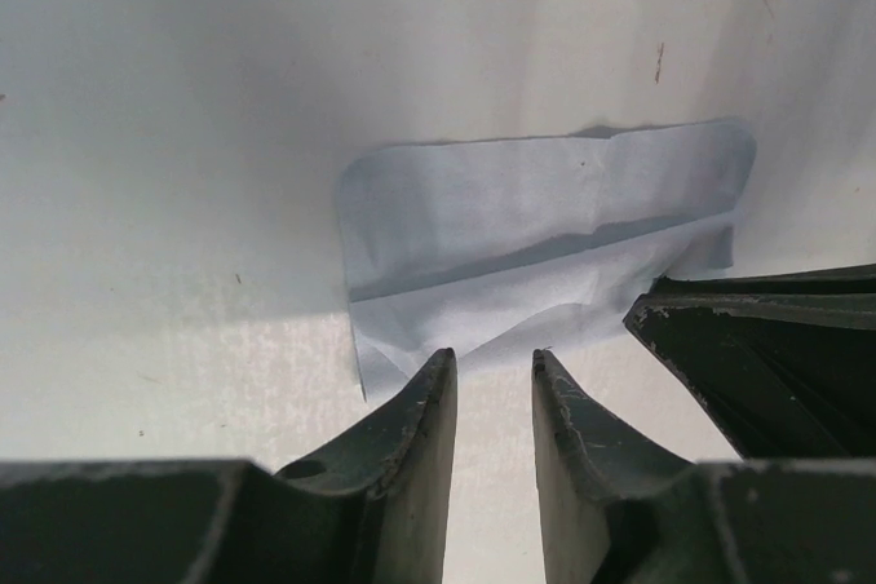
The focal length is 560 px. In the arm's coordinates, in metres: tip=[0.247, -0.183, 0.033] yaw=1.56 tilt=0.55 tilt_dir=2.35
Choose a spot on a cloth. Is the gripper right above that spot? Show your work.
Cloth: at (513, 237)
Where the gripper would land: (460, 316)
Gap right in the picture ≈ 0.018 m
Gap up in the picture ≈ 0.023 m
Picture right, in the arm's axes = (cos(yaw), sin(yaw)) = (cos(1.56), sin(1.56)) = (0.011, 1.000)
Picture up, in the arm's axes = (-sin(yaw), cos(yaw)) = (-1.000, 0.011)
Move = gap right × picture right + gap up × picture up = 0.018 × (0.011, 1.000) + 0.023 × (-1.000, 0.011) = (-0.023, 0.018) m
Target = tip + move = (0.247, -0.183) + (-0.023, 0.018) = (0.224, -0.165) m
Length of the move = √((-0.023)² + 0.018²) = 0.029 m
Lined up (within 0.02 m)? 0.029 ≥ 0.02, so no
